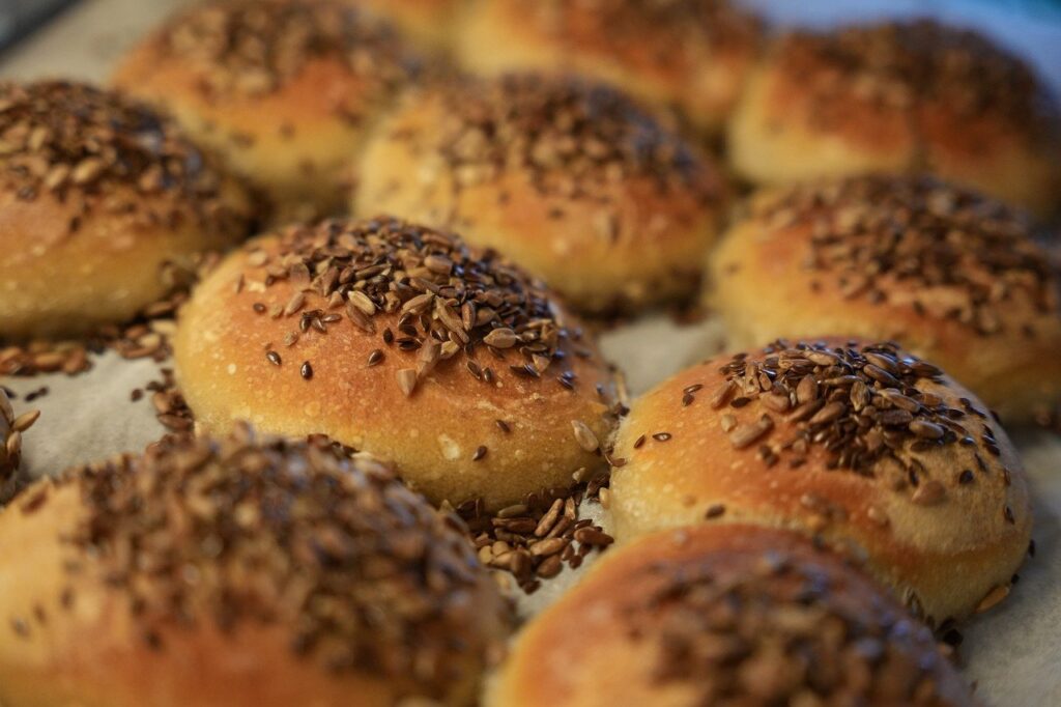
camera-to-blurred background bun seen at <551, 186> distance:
0.373 metres
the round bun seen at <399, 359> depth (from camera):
0.299 metres
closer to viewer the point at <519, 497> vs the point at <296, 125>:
the point at <519, 497>
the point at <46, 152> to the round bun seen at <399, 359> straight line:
0.099 metres
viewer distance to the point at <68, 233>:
0.329 metres
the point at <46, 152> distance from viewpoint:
0.333 metres
